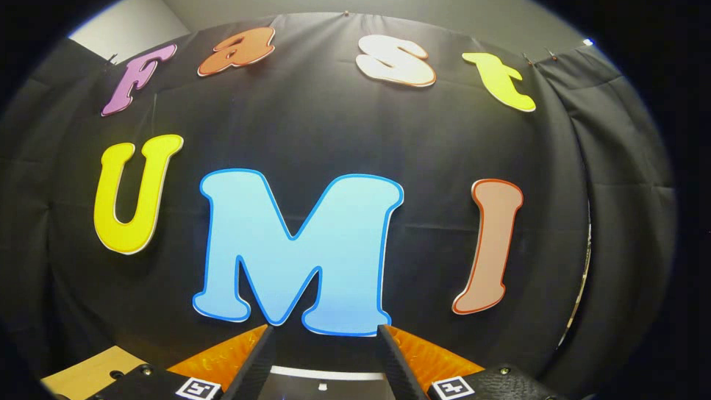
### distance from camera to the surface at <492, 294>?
38.3 cm.

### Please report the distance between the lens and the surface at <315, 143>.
38.2 cm.

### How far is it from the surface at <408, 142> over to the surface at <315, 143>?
16.0 cm.

